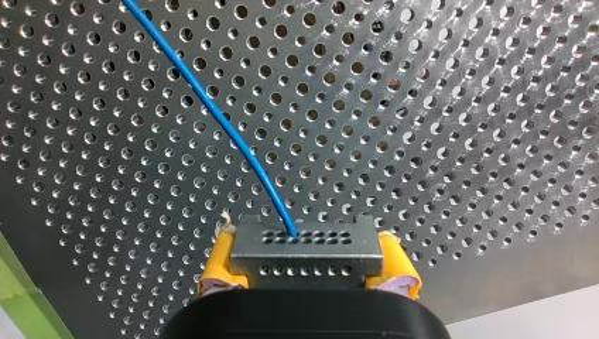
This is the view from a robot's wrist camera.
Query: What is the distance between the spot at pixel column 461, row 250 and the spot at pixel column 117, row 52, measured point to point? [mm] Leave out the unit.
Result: 297
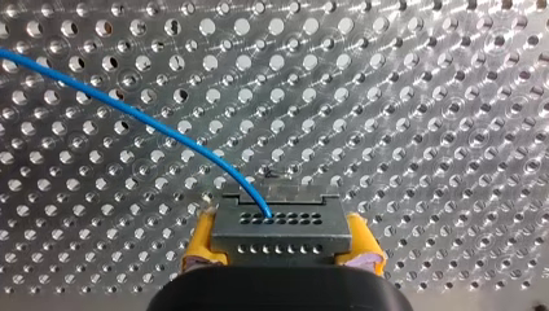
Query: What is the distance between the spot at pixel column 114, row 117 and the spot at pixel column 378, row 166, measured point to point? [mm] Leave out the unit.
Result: 175
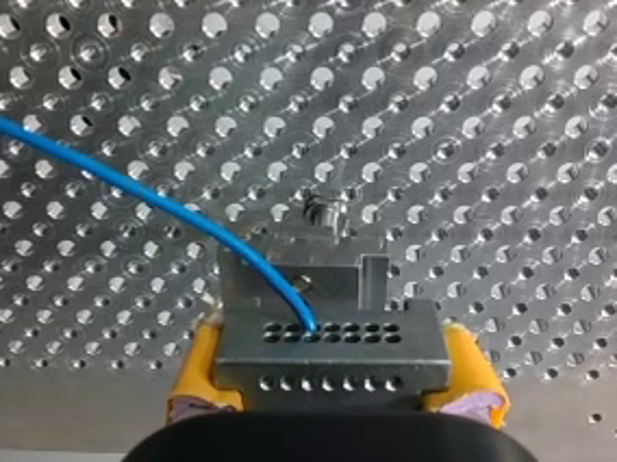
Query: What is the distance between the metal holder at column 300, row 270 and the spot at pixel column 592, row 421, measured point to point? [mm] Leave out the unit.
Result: 263
